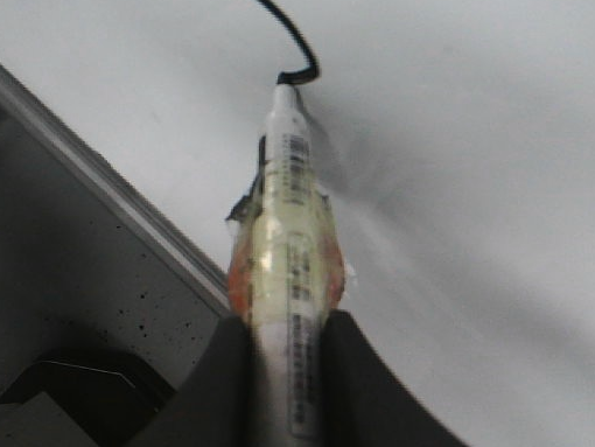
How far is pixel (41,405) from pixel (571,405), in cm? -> Approx. 85.4cm.
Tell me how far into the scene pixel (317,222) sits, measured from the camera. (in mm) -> Approx. 130mm.
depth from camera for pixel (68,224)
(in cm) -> Approx. 112.2cm.
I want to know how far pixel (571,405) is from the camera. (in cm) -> Approx. 16.6cm.
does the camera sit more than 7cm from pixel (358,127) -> Yes.
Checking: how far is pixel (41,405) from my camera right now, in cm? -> Approx. 85.5cm.
